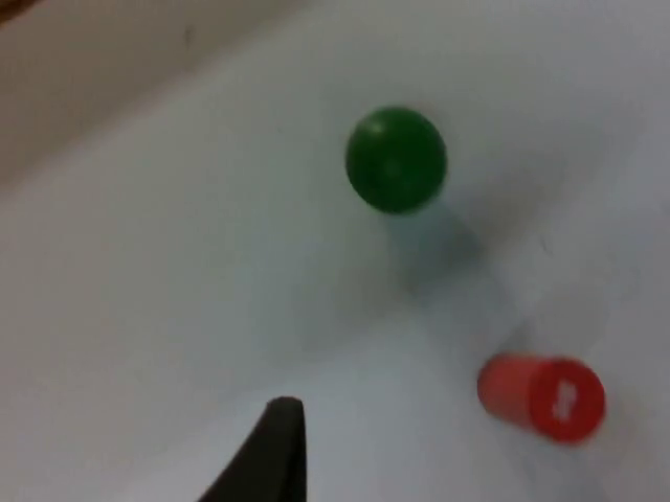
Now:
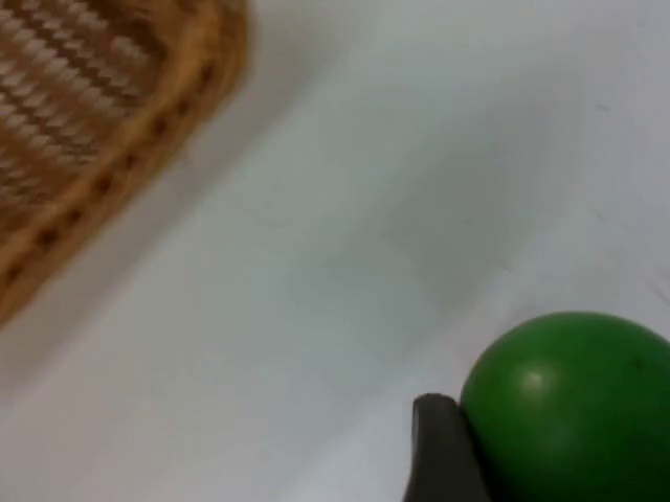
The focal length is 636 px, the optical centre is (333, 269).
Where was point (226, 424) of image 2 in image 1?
[162, 357]
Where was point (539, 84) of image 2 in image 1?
[617, 33]
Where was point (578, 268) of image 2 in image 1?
[620, 257]
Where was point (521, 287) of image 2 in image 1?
[549, 265]
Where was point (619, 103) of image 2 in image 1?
out of view
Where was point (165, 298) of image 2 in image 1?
[119, 190]
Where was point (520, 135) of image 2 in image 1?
[584, 88]
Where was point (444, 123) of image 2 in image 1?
[498, 54]
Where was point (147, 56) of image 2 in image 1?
out of view
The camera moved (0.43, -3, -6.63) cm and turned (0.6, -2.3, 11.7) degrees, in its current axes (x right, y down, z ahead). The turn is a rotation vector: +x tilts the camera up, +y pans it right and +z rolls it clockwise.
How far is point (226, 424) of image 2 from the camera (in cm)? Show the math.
In image 1: (162, 357)
Lens distortion: small
Without the rotation = (162, 357) rotated by (-0.6, 2.3, -11.7) degrees = (210, 393)
Disparity in y = 393 − 424 = -31 px
Pixels from centre = 393 − 269 = 124 px
Depth = (focal length × move down − pixels from centre × move ahead) / disparity = (636 × (-3) − 124 × (-6.63)) / (-31) = (-1908 − (-822.12)) / (-31) = -1085.88 / (-31) = 35.0 cm
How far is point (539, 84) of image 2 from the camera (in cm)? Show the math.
In image 1: (617, 33)
Lens distortion: small
Without the rotation = (617, 33) rotated by (-0.6, 2.3, -11.7) degrees = (592, -19)
Disparity in y = -19 − 84 = -103 px
Pixels from centre = -19 − 269 = -288 px
Depth = (focal length × move down − pixels from centre × move ahead) / disparity = (636 × (-3) − (-288) × (-6.63)) / (-103) = (-1908 − 1909.44) / (-103) = -3817.44 / (-103) = 37.1 cm
